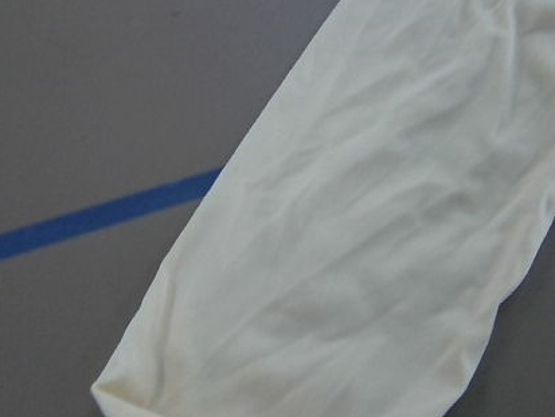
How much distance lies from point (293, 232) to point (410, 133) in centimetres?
6.9

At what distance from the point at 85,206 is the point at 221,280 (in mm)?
61

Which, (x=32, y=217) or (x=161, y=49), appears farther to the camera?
(x=161, y=49)

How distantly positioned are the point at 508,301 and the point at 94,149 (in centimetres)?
17.5

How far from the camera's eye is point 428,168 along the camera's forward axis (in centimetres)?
26.3

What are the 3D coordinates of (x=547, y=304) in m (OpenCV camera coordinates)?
(0.107, 0.038, 0.250)

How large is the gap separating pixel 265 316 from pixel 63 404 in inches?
3.01

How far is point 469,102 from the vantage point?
27.7 centimetres

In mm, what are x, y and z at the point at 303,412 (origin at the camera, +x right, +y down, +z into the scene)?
(9, 71, 218)

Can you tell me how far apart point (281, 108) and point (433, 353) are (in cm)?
11.6

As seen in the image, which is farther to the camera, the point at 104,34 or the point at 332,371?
the point at 104,34

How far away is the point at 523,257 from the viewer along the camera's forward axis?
0.252 meters

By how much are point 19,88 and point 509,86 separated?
0.697 ft

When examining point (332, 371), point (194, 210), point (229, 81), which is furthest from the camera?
point (229, 81)

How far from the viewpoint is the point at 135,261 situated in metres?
0.236

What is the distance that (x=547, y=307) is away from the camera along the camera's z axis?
250mm

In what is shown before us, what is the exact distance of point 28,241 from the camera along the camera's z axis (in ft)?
0.765

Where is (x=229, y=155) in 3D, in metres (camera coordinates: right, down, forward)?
(-0.020, -0.022, 0.257)

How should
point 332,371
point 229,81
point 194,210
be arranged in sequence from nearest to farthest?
point 332,371 → point 194,210 → point 229,81

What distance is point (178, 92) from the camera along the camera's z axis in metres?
0.264

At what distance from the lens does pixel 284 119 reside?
0.263m

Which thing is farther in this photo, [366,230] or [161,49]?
[161,49]

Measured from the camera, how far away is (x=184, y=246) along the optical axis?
0.237 meters
